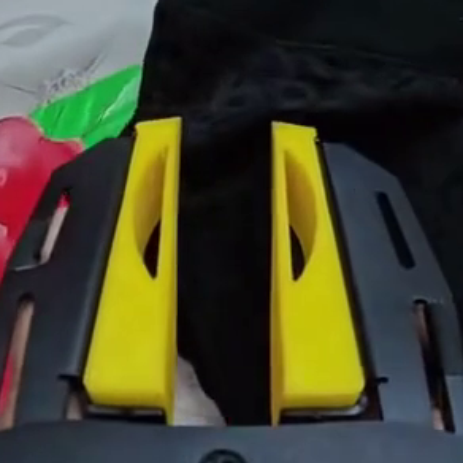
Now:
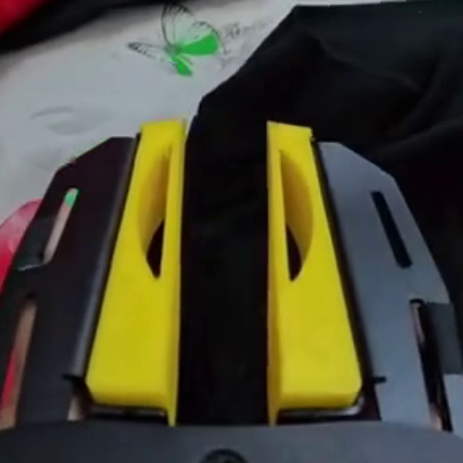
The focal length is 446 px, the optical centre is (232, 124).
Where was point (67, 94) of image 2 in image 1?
[20, 6]
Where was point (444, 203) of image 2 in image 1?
[448, 68]
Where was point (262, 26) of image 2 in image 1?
out of view
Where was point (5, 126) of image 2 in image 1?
out of view
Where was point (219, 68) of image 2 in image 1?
out of view
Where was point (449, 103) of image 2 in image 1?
out of view
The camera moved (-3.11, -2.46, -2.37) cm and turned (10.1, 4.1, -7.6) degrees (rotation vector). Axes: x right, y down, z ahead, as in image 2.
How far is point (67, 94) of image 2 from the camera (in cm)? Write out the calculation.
Same point in image 1: (20, 6)
Lens distortion: too large to triangulate
Depth by eye: about 25.9 cm
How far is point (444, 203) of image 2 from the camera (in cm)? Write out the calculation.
Same point in image 1: (448, 68)
Lens distortion: too large to triangulate
Depth by eye: about 25.6 cm
